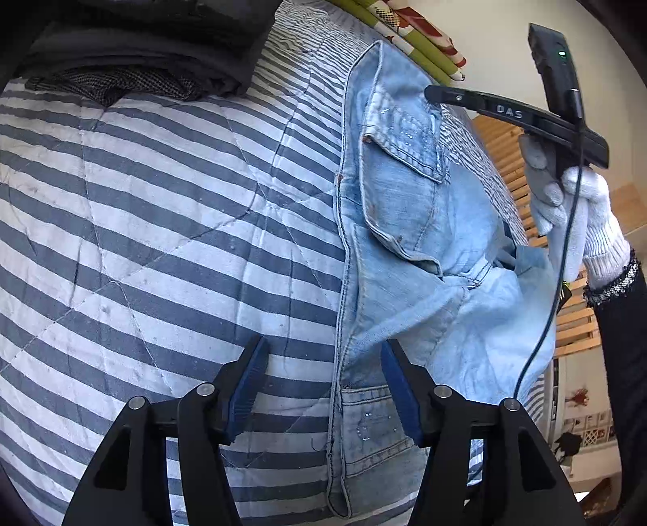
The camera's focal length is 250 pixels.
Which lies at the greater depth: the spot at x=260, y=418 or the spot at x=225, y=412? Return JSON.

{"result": "spot at x=260, y=418"}

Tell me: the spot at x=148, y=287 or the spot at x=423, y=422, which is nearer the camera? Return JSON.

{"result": "spot at x=423, y=422"}

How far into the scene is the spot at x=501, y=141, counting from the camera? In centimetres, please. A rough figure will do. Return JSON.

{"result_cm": 82}

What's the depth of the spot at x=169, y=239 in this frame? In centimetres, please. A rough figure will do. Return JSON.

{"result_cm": 10}

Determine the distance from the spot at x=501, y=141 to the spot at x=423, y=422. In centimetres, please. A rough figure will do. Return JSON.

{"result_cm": 128}

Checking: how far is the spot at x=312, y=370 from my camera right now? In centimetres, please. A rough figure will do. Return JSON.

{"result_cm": 12}

